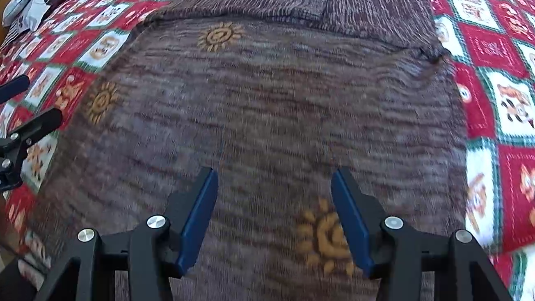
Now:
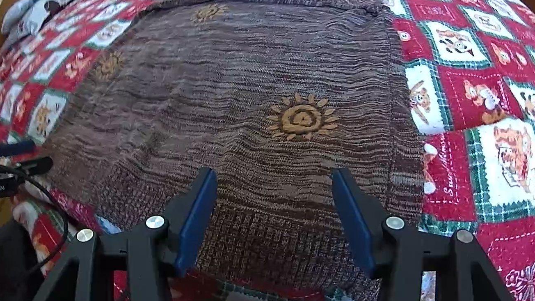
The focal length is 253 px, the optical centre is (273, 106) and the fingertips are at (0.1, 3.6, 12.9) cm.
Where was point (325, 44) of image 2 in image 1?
[376, 111]
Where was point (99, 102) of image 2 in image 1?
[91, 157]
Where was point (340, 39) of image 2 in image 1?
[393, 102]
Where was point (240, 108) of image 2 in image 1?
[264, 211]
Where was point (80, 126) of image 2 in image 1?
[73, 187]
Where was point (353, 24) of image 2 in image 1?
[408, 76]
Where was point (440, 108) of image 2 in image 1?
[494, 210]
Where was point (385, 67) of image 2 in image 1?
[446, 156]
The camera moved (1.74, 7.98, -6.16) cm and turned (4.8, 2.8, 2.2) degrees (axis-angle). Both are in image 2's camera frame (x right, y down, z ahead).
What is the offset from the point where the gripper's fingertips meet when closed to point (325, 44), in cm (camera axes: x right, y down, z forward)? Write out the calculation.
Same point in image 1: (376, 111)
Lens distortion: small
Without the rotation = (376, 111) rotated by (-4.8, -2.8, -2.2) degrees = (363, 128)
Parallax in y = 128 - 44 = 84 px
Pixels from centre = 128 - 106 = 22 px
Depth = (focal length * move down - pixels from centre * move ahead) / parallax = (253 * 7.98 - 22 * (-6.16)) / 84 = (2018.94 - (-135.52)) / 84 = 2154.46 / 84 = 25.6 cm
Right of the camera ~ 5.5 cm
Down from the camera ~ -6.6 cm
Offset = (right, down, depth) - fingertips = (5.5, -6.6, 25.6) - (0.1, 3.6, 12.9) = (5.4, -10.2, 12.7) cm
Between the fingers? no
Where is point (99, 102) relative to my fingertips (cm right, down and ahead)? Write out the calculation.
Same point in image 1: (91, 157)
Lens distortion: too large to triangulate
Depth ~ 24.6 cm
Right of the camera ~ -20.6 cm
Down from the camera ~ -0.5 cm
Offset = (right, down, depth) - fingertips = (-20.6, -0.5, 24.6) - (0.1, 3.6, 12.9) = (-20.7, -4.1, 11.7) cm
Between the fingers? no
